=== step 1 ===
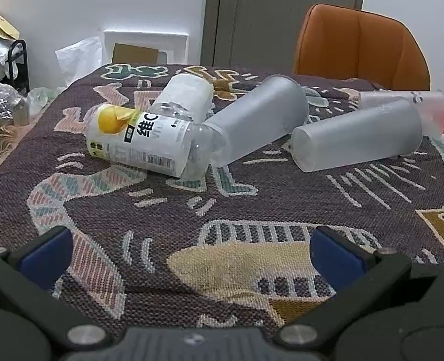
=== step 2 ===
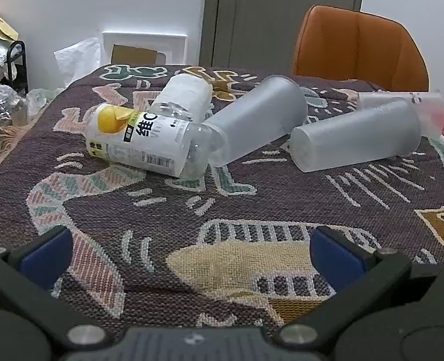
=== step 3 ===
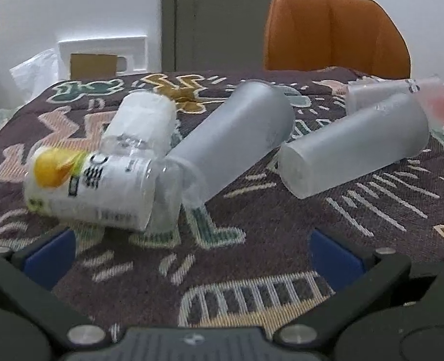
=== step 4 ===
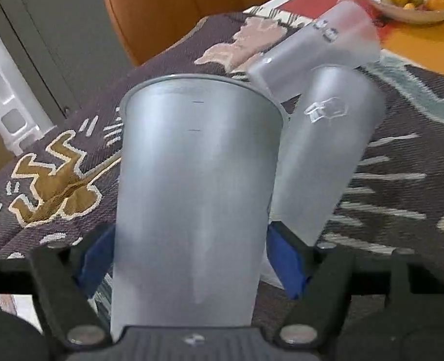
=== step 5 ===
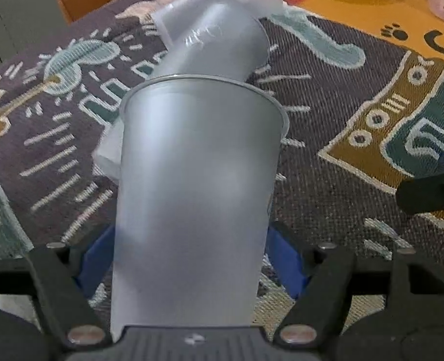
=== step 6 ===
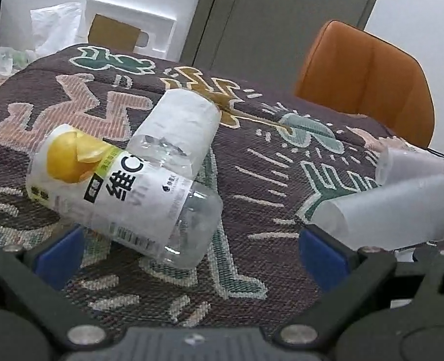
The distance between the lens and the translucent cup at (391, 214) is 33.3 cm.
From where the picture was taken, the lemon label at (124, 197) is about 22.0 cm away.
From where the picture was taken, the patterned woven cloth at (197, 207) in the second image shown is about 35.7 cm away.
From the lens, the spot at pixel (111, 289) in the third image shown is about 25.0 cm away.
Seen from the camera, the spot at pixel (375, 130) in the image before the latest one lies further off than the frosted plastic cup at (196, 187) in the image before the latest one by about 17.5 cm.
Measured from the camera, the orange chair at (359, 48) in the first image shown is 100.2 cm away.
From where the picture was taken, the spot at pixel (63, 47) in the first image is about 159.6 cm away.
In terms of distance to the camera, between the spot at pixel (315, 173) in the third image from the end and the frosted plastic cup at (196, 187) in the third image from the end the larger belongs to the spot at pixel (315, 173) in the third image from the end.
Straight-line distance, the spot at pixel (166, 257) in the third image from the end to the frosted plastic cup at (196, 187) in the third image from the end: 2.7 cm.
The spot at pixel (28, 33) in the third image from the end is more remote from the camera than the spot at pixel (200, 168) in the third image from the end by 123.4 cm.
